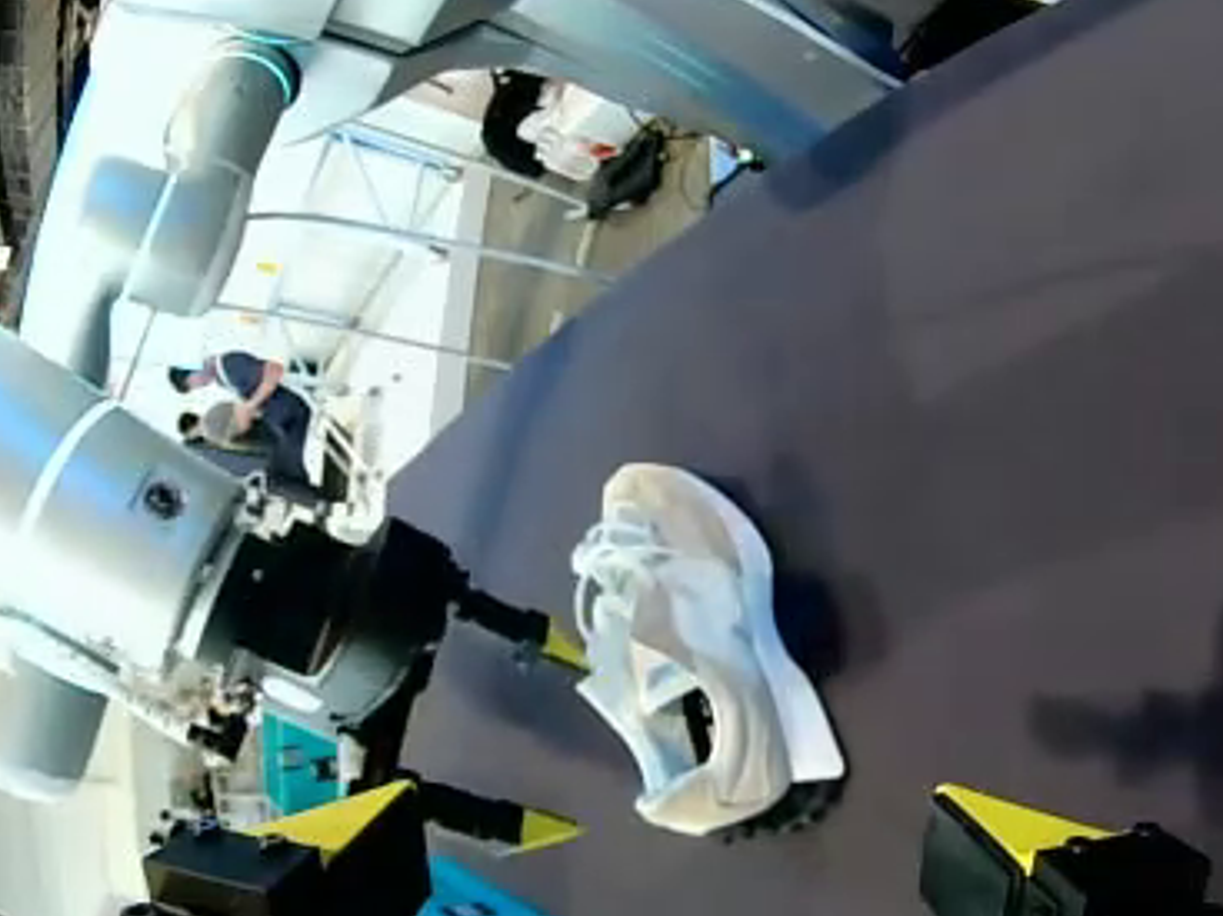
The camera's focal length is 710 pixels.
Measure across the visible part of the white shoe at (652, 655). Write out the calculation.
True span ≈ 12.7 cm
Endpoints: (583, 681), (771, 613)
Span in the image = √((771 - 583)² + (681 - 613)²) = 200 px
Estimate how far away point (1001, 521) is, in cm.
35.5
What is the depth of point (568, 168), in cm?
238.2
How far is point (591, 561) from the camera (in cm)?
47.3
